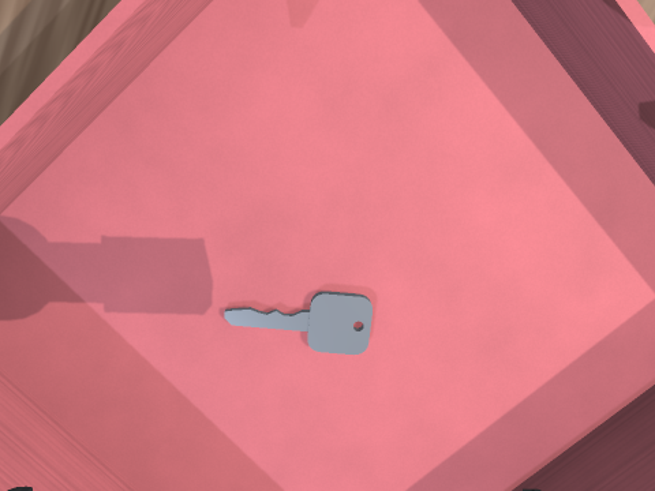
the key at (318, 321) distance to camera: 22.0 centimetres
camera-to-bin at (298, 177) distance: 21.0 centimetres
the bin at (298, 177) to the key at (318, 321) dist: 5.4 centimetres
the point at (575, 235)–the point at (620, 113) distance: 4.6 centimetres
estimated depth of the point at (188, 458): 23.5 centimetres
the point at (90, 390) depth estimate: 22.6 centimetres
